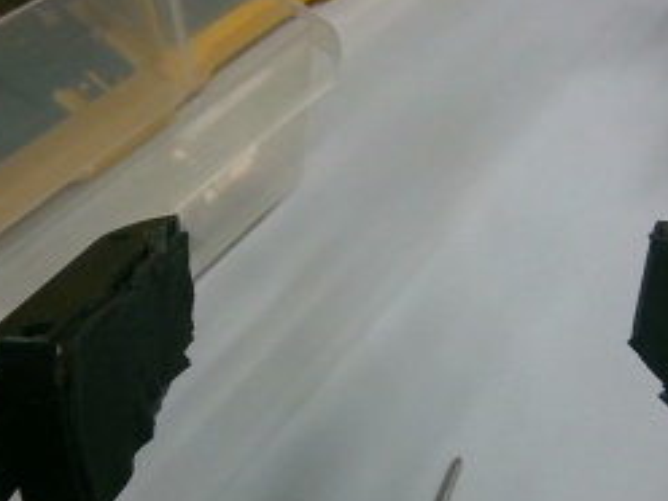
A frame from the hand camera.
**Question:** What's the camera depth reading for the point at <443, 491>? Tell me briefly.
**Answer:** Maybe 8.1 inches.

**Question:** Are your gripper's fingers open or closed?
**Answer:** They are open, with a wide gap between them.

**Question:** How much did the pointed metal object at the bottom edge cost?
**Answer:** I can't tell its price from the photo.

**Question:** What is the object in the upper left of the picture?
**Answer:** A clear plastic container

